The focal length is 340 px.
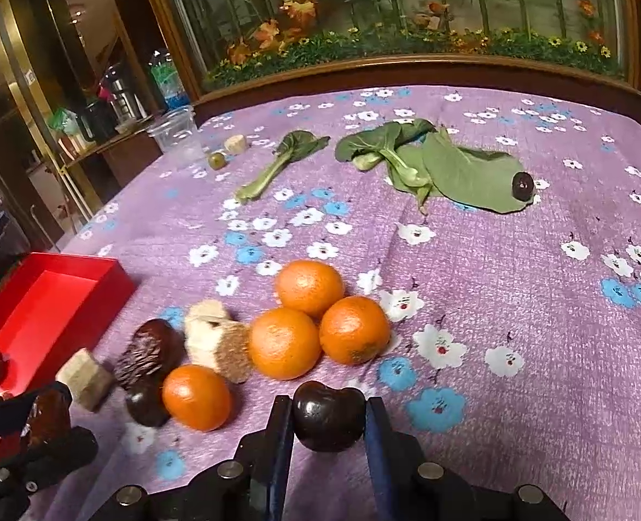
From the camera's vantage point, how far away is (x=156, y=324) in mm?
181

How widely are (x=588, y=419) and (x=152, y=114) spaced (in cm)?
183.3

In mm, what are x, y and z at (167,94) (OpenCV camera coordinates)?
(-684, -788, 1293)

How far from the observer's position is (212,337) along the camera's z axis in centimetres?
15.4

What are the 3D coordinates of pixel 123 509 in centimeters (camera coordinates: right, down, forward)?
(-4.5, 5.3, 5.0)

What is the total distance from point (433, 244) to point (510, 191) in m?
0.10

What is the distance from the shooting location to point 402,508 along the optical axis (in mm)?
60

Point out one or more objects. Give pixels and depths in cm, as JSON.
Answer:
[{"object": "dark cherry", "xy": [328, 416], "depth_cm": 10.5}]

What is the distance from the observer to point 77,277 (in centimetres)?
30.0

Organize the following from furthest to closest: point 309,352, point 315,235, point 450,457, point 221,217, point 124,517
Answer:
point 221,217 → point 315,235 → point 309,352 → point 450,457 → point 124,517

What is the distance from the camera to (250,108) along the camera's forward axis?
64.4cm

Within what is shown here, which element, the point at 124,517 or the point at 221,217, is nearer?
the point at 124,517

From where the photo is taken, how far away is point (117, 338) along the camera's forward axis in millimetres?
220

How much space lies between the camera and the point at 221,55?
4.066ft

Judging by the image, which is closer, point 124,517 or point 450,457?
point 124,517

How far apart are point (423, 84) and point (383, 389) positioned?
3.868ft

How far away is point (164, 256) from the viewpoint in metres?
0.28

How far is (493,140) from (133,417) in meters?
0.41
